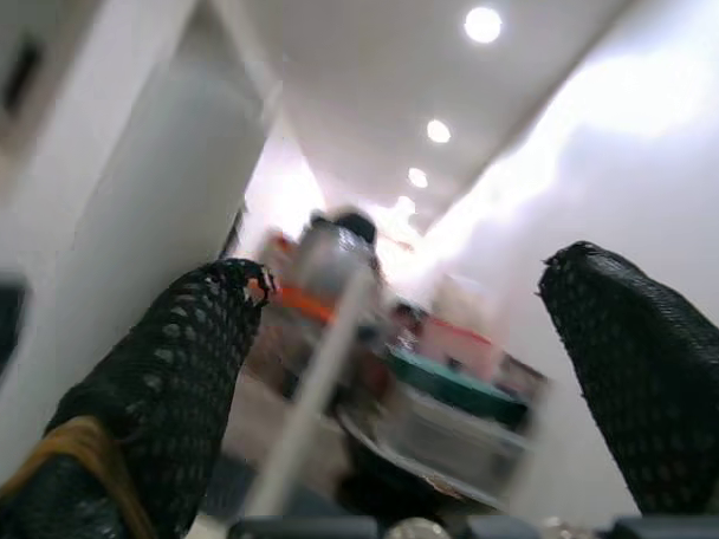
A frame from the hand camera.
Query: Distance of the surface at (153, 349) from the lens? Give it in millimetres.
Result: 68
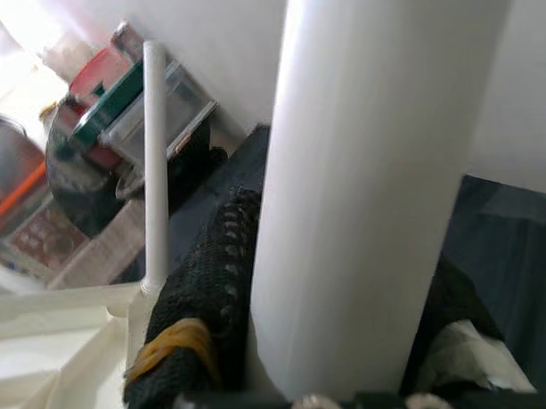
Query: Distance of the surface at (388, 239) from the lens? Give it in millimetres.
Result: 64
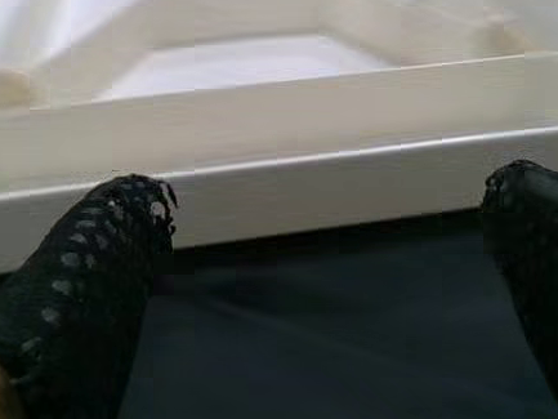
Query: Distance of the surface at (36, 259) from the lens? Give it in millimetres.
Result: 69
